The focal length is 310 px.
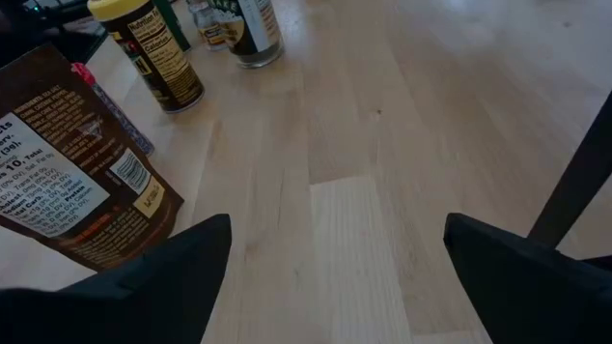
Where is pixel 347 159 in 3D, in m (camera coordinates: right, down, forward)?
(0.030, -0.009, 0.224)

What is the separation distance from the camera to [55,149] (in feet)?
0.511

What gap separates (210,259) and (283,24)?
37.0 cm

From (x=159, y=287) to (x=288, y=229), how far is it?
0.443 ft

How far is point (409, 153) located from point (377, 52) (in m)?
0.135

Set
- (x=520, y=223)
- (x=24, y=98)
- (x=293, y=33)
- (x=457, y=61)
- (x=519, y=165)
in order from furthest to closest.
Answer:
(x=293, y=33), (x=457, y=61), (x=519, y=165), (x=520, y=223), (x=24, y=98)

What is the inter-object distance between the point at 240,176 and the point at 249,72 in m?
0.147

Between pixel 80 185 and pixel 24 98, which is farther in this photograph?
pixel 80 185

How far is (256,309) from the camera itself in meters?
0.170

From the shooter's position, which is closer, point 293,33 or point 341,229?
point 341,229

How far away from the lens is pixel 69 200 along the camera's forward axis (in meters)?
0.166

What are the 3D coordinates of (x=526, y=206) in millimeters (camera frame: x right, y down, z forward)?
(122, 19, 171)

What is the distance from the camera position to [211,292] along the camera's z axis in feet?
0.300

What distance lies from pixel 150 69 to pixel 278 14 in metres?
0.208

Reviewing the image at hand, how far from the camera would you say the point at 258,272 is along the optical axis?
0.184m

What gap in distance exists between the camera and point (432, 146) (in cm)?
21.4

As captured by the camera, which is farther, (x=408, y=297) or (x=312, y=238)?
(x=312, y=238)

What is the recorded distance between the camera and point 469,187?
0.187 metres

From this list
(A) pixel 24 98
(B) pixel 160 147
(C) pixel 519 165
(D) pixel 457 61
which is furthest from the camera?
(B) pixel 160 147

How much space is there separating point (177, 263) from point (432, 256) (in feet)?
0.451

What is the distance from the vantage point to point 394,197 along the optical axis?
19.5cm

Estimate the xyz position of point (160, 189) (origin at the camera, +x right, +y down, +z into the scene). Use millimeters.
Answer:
(-96, 12, 208)

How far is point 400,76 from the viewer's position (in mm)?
270
